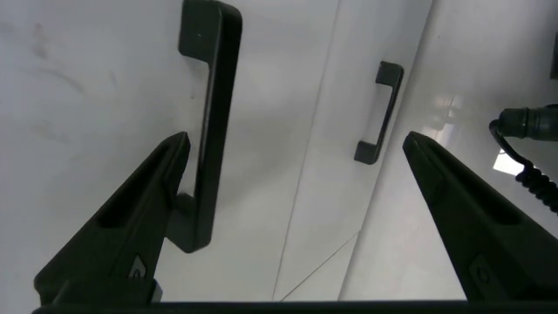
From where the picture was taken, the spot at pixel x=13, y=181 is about 8 cm away.
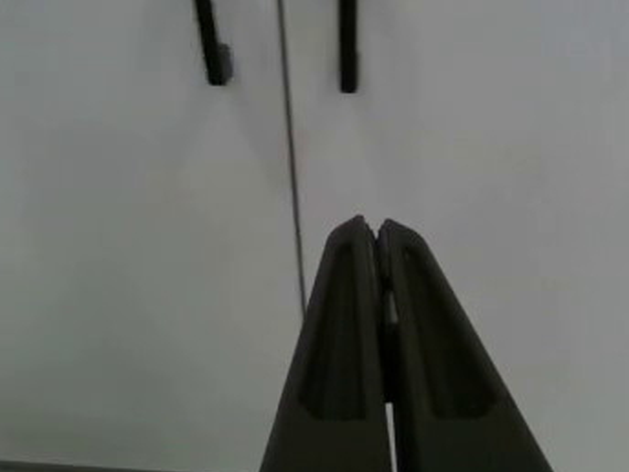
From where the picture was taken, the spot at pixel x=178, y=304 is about 49 cm away.
